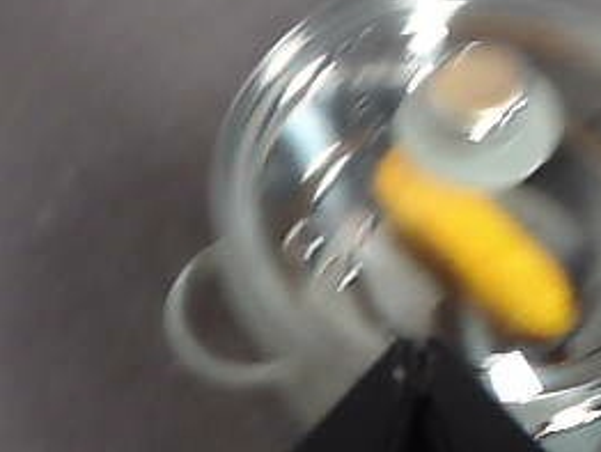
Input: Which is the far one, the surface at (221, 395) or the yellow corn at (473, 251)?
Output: the surface at (221, 395)
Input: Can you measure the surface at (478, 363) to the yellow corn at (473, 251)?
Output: 0.054 m
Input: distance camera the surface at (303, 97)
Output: 0.521 m
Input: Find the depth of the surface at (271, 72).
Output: 0.515 m
